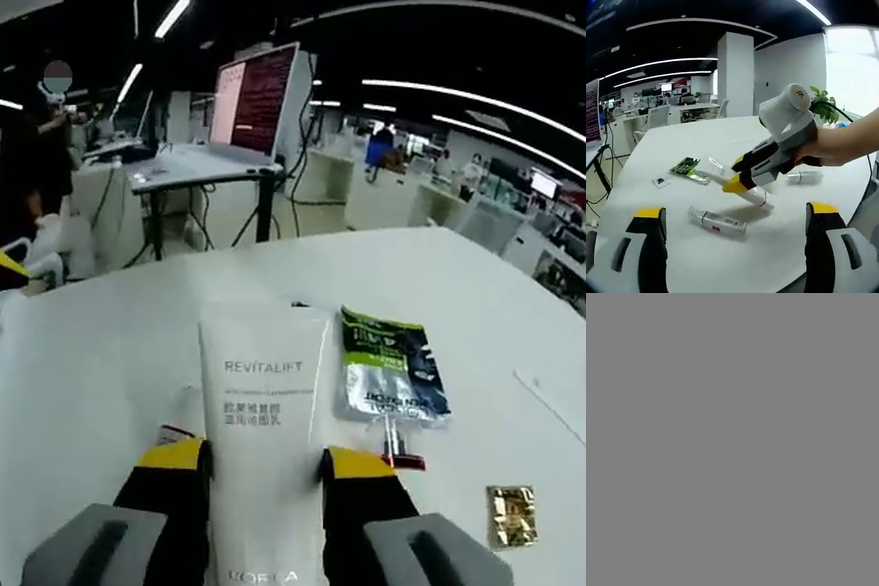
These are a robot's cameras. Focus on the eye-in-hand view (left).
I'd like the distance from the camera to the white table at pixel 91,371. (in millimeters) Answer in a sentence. The distance between the lens and the white table at pixel 91,371 is 221 millimeters.
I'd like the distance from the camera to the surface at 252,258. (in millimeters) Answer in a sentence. The distance between the lens and the surface at 252,258 is 464 millimeters.
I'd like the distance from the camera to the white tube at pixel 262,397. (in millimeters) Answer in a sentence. The distance between the lens and the white tube at pixel 262,397 is 101 millimeters.
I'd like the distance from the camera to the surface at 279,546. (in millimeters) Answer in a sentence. The distance between the lens and the surface at 279,546 is 81 millimeters.
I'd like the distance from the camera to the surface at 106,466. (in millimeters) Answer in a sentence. The distance between the lens and the surface at 106,466 is 149 millimeters.
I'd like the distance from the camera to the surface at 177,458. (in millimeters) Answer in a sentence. The distance between the lens and the surface at 177,458 is 80 millimeters.
